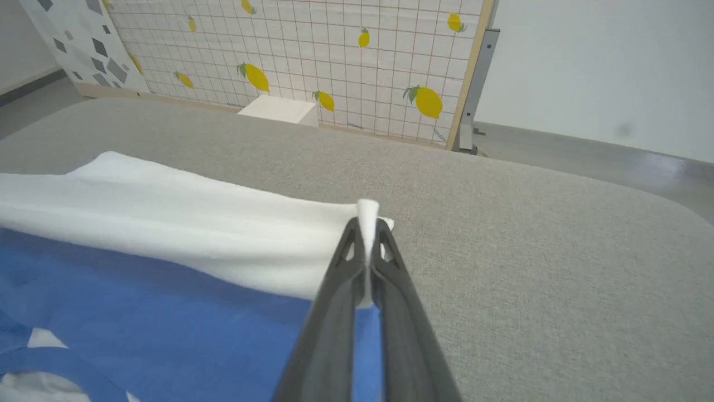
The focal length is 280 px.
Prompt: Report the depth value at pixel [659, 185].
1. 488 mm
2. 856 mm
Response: 2. 856 mm

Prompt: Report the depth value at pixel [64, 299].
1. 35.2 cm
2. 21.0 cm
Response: 2. 21.0 cm

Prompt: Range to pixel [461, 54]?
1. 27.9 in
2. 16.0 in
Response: 1. 27.9 in

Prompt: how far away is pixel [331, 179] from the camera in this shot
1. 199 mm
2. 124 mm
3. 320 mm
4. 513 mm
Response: 3. 320 mm

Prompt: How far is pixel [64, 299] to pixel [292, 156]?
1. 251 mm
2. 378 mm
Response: 1. 251 mm

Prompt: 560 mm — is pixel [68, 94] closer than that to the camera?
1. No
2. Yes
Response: 1. No

